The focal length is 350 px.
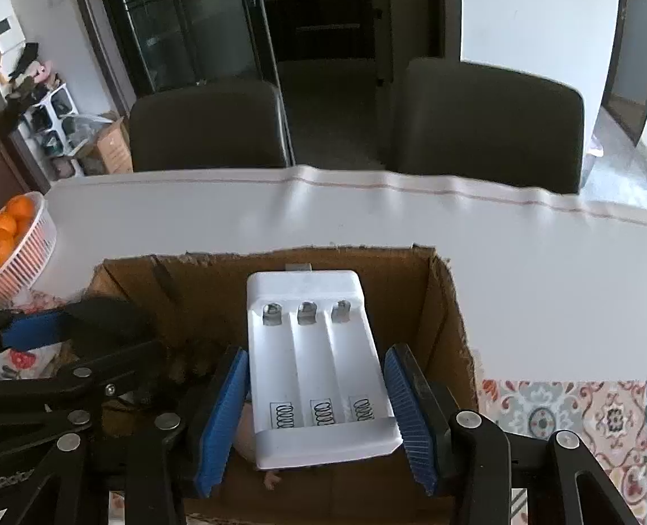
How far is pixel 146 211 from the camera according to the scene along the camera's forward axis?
1.678 feet

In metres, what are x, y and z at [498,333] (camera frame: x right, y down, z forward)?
(0.175, 0.070, 0.312)

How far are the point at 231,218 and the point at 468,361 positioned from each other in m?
0.39

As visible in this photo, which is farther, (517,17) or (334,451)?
(517,17)

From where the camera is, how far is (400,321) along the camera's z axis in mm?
236

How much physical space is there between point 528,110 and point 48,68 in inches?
82.68

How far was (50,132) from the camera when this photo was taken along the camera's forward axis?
52.60 inches

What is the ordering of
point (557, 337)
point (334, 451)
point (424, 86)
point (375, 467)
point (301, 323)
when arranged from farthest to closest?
point (424, 86) > point (557, 337) > point (375, 467) > point (301, 323) > point (334, 451)

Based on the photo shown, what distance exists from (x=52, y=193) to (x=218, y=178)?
0.47 meters

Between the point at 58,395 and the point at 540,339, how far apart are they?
37.7cm

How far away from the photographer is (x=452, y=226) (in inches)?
16.33

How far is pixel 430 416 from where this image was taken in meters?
0.08

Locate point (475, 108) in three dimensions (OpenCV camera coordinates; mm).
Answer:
(278, -280, 550)

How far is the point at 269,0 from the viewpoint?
2.46 m

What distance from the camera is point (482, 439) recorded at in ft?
0.22

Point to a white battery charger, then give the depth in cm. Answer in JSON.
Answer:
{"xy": [316, 361], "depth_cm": 12.1}

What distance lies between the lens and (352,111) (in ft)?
7.12

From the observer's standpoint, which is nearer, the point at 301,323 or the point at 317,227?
the point at 301,323
